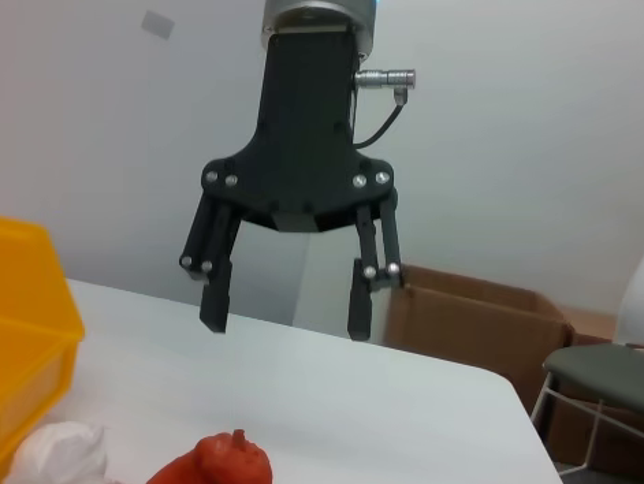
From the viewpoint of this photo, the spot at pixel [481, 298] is 9.6 ft away.
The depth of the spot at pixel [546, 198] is 9.5 ft.
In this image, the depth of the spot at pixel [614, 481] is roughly 8.9 ft.
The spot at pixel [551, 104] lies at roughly 9.2 ft from the camera.
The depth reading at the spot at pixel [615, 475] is 9.0 ft.
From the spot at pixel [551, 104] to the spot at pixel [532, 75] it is 0.4 ft.
